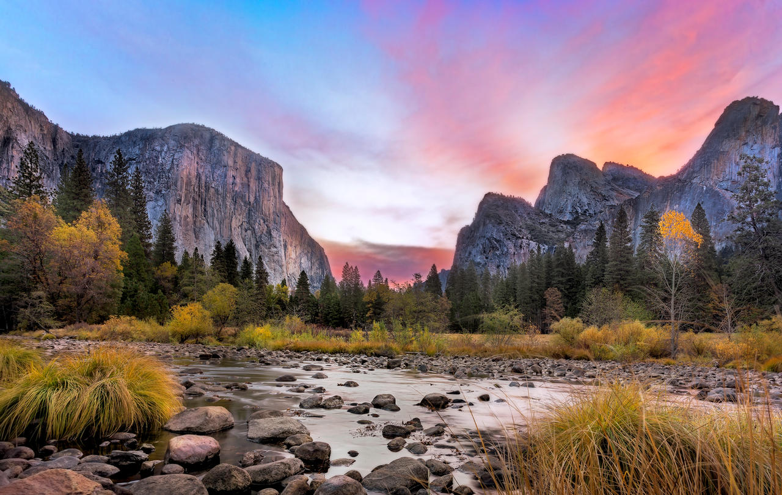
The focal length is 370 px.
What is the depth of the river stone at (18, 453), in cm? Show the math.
Edge pixels: (4, 453), (34, 454)
Physical size ~ 36.2 cm
Size in pixels = sqrt((34 - 4)**2 + (454 - 453)**2) = 30 px
Depth = focal length * physical size / size in pixels = 370 * 36.2 / 30 = 446.5 cm
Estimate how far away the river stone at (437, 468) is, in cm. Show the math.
Edge pixels: (425, 461), (453, 470)
Physical size ~ 33.2 cm
Size in pixels = sqrt((453 - 425)**2 + (470 - 461)**2) = 29 px
Depth = focal length * physical size / size in pixels = 370 * 33.2 / 29 = 423.6 cm
